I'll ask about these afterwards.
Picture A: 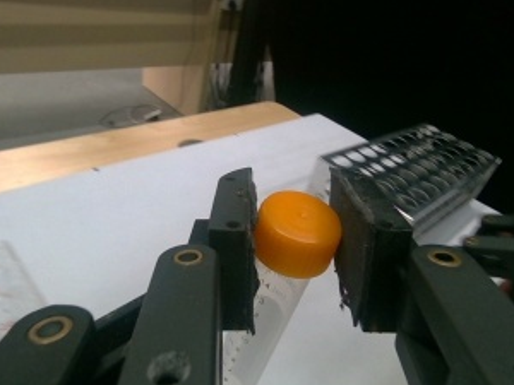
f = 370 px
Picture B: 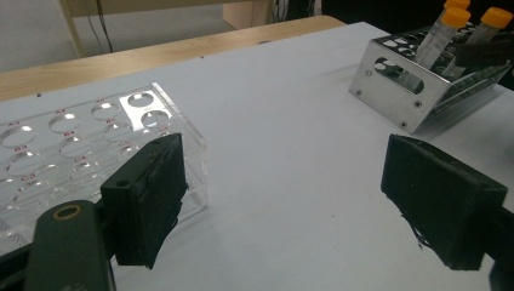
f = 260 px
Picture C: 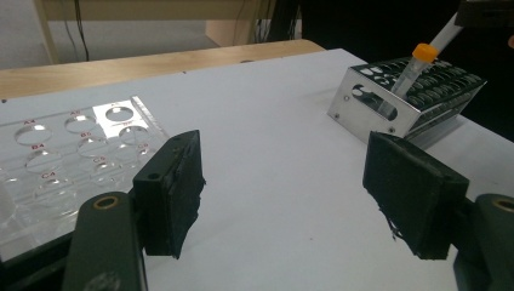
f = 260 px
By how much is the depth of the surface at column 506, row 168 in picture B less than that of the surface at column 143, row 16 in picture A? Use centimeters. 119.4
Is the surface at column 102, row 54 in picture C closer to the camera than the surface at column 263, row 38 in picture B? no
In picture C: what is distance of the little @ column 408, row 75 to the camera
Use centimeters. 28.8
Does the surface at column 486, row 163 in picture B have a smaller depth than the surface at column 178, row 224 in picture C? no
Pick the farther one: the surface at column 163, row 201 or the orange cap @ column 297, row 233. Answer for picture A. surface at column 163, row 201
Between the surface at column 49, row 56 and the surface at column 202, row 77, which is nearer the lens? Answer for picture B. surface at column 202, row 77
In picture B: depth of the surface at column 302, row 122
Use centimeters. 30.6
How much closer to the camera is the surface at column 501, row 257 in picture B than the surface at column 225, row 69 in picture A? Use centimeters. 182.8
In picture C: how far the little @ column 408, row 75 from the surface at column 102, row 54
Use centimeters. 187.6
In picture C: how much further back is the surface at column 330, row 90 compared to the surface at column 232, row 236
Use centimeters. 22.7
